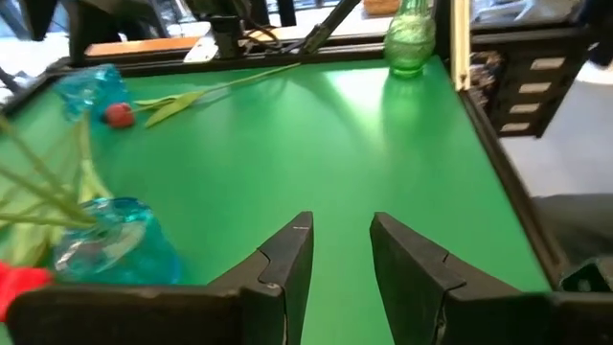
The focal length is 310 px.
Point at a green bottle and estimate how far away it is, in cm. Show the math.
Position in the image: (410, 38)
Edges: (384, 39), (435, 39)
Span in pixels = 435 - 384 = 51 px
Physical span ≈ 7.4 cm
Depth = focal length × physical span / span in pixels = 310 × 7.4 / 51 = 45.0 cm
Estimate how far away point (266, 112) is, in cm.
46.5
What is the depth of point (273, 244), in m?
0.079
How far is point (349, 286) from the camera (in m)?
0.267
